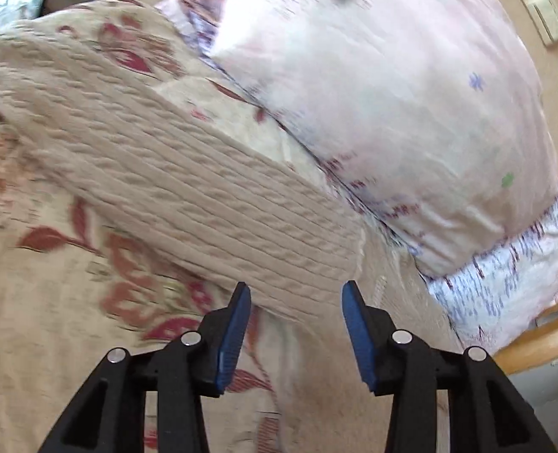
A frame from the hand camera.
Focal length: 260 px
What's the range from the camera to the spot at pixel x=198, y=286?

It's about 15.0 cm away.

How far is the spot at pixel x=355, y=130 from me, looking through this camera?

It's 23.7 cm away.

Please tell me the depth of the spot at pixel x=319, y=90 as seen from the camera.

That's 22.2 cm.

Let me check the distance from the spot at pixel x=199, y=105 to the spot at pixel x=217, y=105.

I get 2.0 cm.

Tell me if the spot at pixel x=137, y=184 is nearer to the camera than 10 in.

Yes

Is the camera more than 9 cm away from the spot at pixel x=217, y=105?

Yes

